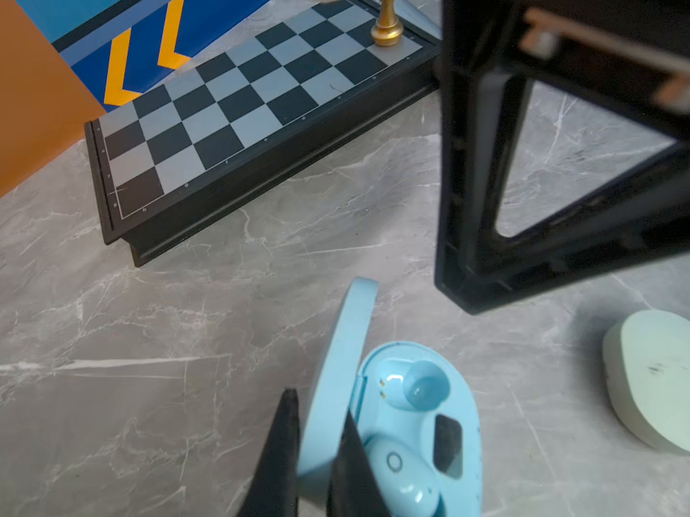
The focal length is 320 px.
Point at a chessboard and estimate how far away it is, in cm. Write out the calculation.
Position in the image: (197, 146)
Endpoints: (98, 203), (373, 43)
Size in the image = √((373 - 98)² + (203 - 43)²) = 318 px
Physical size ≈ 27.3 cm
Distance = focal length · physical size / size in the image = 320 · 27.3 / 318 = 27.5 cm
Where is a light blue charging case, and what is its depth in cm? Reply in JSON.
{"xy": [406, 395], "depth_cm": 10.9}
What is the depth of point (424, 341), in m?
0.200
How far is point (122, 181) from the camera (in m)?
0.272
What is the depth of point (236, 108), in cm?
29.3
